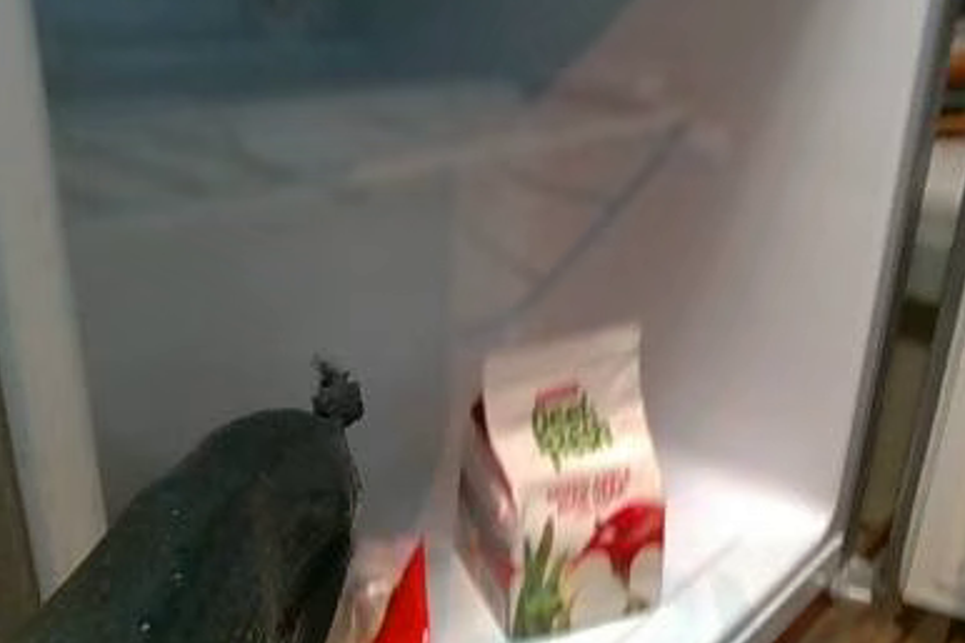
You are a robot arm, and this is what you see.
[INFO] the carton physical width: 84 mm
[INFO] camera-to-carton distance: 386 mm
